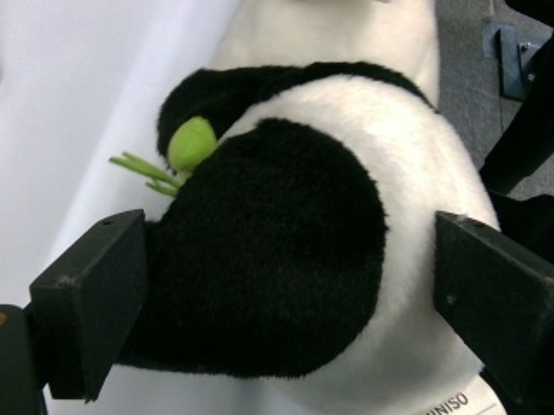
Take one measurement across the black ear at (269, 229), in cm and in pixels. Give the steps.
True size: about 7.7 cm
Opposite edges: (238, 375), (292, 123)
Size in pixels = sqrt((292 - 238)^2 + (375 - 123)^2) = 258 px
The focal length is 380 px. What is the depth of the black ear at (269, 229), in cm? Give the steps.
Depth = focal length * true size / size in pixels = 380 * 7.7 / 258 = 11.3 cm
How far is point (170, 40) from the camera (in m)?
0.294
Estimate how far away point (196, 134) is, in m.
0.119
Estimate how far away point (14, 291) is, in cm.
21.7
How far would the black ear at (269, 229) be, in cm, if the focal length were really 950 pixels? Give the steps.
Depth = focal length * true size / size in pixels = 950 * 7.7 / 258 = 28.4 cm
